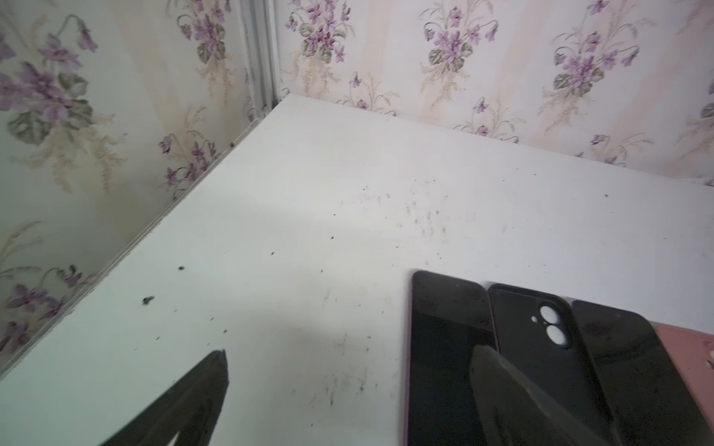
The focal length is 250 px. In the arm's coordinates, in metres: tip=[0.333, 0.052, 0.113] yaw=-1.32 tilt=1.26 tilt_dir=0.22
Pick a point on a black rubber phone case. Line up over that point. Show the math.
Black rubber phone case: pixel (559, 367)
Where the gripper would land: (338, 421)
Gap right in the picture ≈ 0.173 m
Gap up in the picture ≈ 0.031 m
Picture right, in the arm's axes = (cos(yaw), sin(yaw)) = (cos(-1.32), sin(-1.32)) = (0.248, -0.969)
Picture up, in the arm's axes = (-sin(yaw), cos(yaw)) = (0.969, 0.248)
Move = gap right * picture right + gap up * picture up = 0.173 * (0.248, -0.969) + 0.031 * (0.969, 0.248) = (0.073, -0.160) m
New position = tip + move = (0.333, 0.052) + (0.073, -0.160) = (0.406, -0.108) m
Length of the move = sqrt(0.073^2 + (-0.160)^2) = 0.176 m
Lined up already (within 0.02 m)? 0.176 >= 0.02, so no
